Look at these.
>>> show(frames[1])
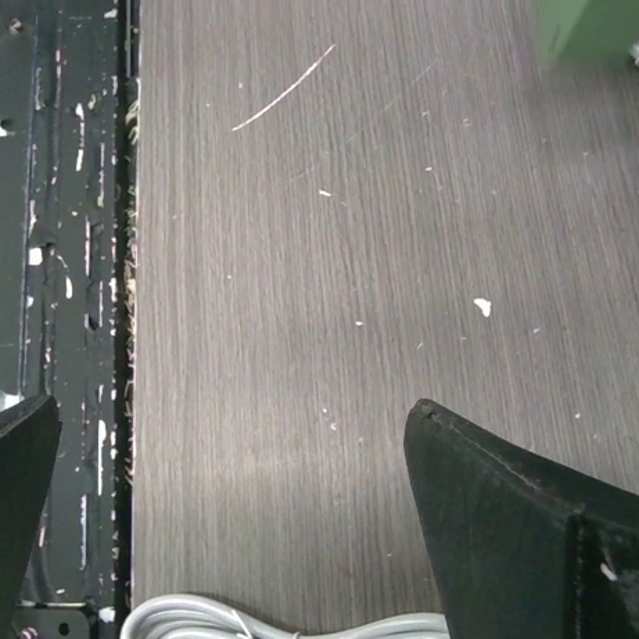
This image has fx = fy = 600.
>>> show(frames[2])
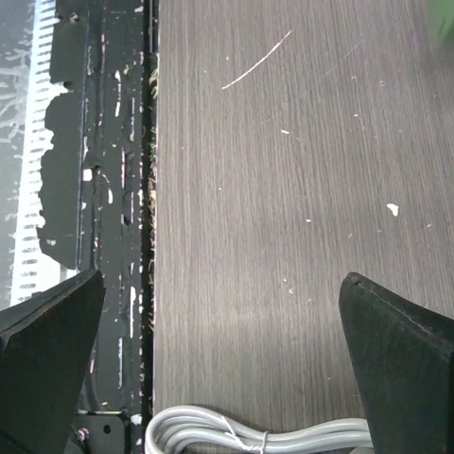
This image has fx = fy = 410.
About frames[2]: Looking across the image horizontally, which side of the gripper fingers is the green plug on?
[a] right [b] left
a
